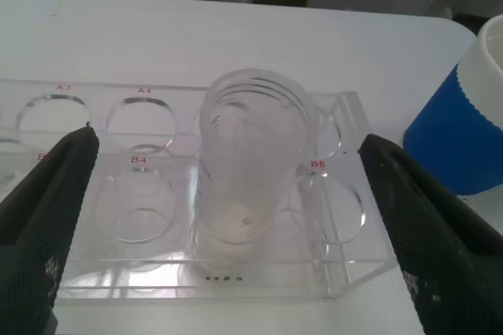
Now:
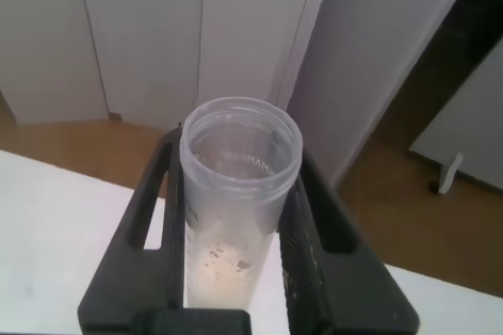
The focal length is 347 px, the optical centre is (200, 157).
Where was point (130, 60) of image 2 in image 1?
out of view
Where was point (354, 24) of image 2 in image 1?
out of view
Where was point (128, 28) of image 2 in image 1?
out of view
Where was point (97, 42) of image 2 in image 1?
out of view
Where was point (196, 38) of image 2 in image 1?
out of view
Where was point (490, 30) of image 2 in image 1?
out of view
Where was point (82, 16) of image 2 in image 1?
out of view
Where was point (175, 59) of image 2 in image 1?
out of view
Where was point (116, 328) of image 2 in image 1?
on the gripper
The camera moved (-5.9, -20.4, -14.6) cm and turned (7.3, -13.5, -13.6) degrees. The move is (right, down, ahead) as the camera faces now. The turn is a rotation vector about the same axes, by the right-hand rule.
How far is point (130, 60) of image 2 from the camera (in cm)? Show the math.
Match in image 1: out of view, so can't triangulate
Estimated depth ≈ 126.3 cm
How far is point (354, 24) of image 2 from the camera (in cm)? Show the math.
Match in image 1: out of view, so can't triangulate
Estimated depth ≈ 86.0 cm
